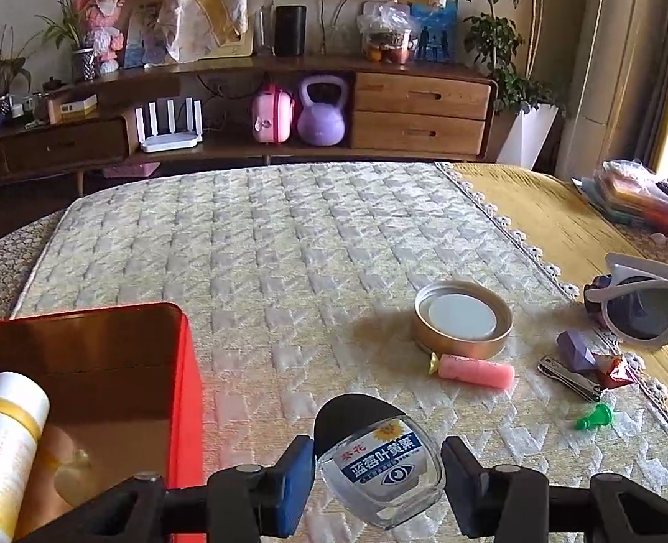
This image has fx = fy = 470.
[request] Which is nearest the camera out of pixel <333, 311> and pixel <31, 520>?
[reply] Pixel <31, 520>
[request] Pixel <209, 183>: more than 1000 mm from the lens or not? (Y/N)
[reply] N
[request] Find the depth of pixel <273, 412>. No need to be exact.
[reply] 281 mm
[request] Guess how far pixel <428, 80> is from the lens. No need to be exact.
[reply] 1545 mm
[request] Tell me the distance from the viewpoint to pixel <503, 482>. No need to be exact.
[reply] 92 mm
